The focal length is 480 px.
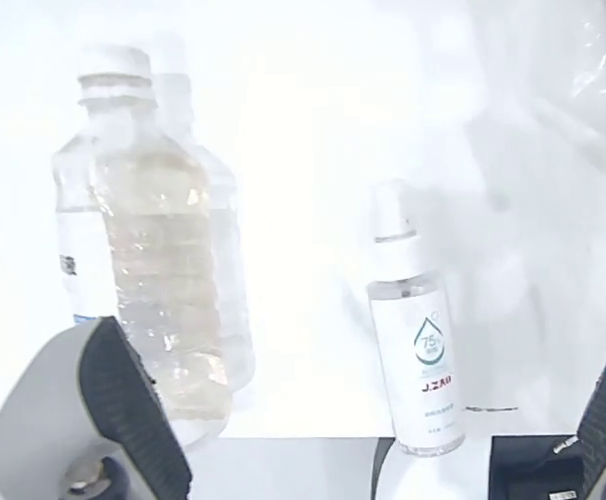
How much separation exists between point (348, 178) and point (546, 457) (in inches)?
25.14

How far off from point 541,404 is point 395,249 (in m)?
0.137

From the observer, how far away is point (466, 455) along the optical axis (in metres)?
0.565

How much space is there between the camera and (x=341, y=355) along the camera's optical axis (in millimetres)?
268

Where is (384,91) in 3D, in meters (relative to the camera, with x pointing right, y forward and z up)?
(0.041, 0.248, 0.078)

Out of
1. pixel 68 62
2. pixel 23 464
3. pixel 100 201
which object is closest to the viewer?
pixel 23 464

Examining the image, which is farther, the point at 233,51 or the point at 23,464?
the point at 233,51

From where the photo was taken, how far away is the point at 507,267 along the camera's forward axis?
0.820 feet

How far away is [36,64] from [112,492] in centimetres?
25.2

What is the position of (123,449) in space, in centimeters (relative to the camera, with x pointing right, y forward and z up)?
(-3.5, 9.3, -3.9)

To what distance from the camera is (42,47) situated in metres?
0.268

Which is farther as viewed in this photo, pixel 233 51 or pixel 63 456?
pixel 233 51

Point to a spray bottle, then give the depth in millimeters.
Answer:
(415, 341), 222 millimeters

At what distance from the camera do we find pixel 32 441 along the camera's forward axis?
0.091 meters

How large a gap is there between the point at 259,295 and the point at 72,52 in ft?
0.495

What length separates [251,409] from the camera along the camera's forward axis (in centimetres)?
28.0

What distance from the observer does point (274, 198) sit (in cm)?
26.2

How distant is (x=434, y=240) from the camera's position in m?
0.254
